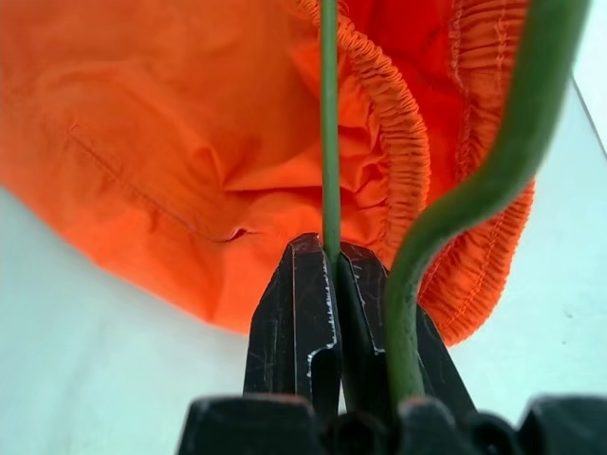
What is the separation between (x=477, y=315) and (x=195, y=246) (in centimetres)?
11.7

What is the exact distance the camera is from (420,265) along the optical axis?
5.9 centimetres

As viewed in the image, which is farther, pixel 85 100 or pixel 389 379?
pixel 85 100

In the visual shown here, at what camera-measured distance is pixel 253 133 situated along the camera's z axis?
18.8cm

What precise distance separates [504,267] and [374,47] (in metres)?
0.08

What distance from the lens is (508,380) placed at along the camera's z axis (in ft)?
0.72

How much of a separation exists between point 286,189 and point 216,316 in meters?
0.06

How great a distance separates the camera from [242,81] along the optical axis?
210mm

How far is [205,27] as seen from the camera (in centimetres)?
21.2

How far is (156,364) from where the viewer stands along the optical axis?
18.1 cm

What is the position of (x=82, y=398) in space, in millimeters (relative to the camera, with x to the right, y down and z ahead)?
(-101, 82, 175)

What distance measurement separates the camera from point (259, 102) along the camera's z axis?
0.20 m

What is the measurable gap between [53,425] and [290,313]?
0.17m

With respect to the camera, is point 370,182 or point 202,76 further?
point 202,76

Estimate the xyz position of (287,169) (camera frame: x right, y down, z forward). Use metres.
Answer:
(-0.005, -0.024, 0.161)

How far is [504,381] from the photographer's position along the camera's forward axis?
0.22 meters

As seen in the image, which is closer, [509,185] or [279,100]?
[509,185]

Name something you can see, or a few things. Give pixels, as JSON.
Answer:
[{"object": "green wire", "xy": [328, 142]}]
